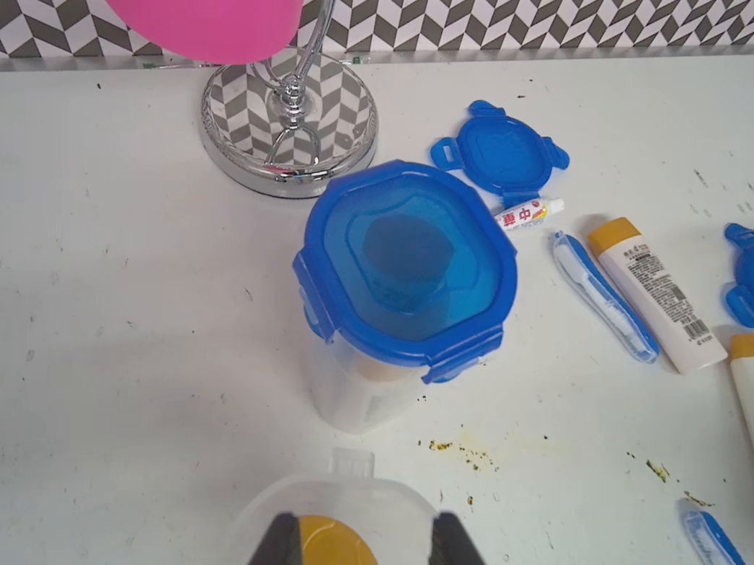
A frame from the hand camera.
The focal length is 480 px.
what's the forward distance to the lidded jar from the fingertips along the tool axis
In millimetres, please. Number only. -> 109
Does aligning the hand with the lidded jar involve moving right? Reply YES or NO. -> YES.
